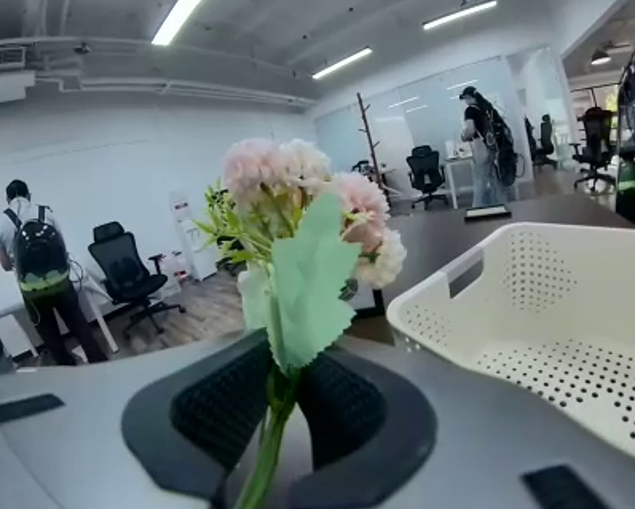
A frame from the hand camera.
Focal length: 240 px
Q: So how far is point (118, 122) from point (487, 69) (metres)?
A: about 6.129 metres
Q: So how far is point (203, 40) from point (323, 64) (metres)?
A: about 2.865 metres
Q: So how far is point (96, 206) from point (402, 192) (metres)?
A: about 5.209 metres
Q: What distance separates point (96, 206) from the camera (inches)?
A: about 88.6 inches
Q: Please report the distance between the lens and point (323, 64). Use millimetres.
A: about 4495 millimetres
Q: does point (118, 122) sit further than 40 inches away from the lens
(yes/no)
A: yes
